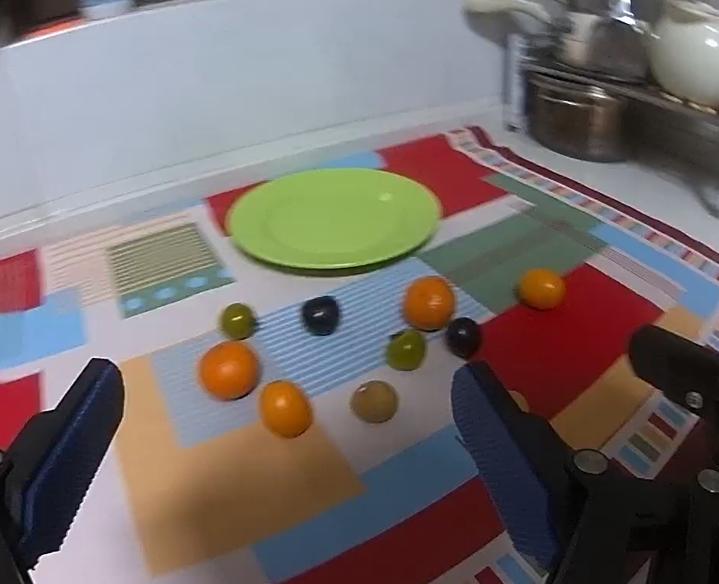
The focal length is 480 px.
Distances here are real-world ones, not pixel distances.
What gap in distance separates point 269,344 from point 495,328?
0.17 meters

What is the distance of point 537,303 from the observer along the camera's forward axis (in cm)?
36.2

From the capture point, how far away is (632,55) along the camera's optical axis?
521 millimetres

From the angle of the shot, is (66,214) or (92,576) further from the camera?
(66,214)

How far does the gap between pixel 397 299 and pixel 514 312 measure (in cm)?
9.7

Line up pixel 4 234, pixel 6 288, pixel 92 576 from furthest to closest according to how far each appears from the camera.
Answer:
pixel 4 234
pixel 6 288
pixel 92 576

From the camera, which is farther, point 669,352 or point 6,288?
point 6,288

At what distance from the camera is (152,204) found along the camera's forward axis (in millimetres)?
495

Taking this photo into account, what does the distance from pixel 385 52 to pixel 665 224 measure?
0.42 metres

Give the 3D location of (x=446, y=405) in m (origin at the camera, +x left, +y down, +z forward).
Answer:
(-0.057, 0.074, 0.299)

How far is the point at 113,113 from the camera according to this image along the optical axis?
43.3 centimetres

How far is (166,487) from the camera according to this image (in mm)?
245

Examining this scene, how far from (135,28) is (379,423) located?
444mm

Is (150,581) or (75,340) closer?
(150,581)

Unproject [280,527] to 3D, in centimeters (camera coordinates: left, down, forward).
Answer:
(3.7, 12.7, 23.0)

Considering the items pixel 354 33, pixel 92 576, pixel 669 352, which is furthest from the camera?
pixel 354 33

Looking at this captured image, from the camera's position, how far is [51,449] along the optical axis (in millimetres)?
71

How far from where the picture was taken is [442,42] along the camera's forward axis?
0.62 m

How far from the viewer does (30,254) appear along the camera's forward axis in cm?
43.0

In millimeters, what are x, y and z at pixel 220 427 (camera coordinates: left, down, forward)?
(85, 88, 284)

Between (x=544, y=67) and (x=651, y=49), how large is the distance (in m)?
0.18

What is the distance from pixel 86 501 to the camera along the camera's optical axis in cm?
22.8

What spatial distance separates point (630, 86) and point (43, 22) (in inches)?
29.67
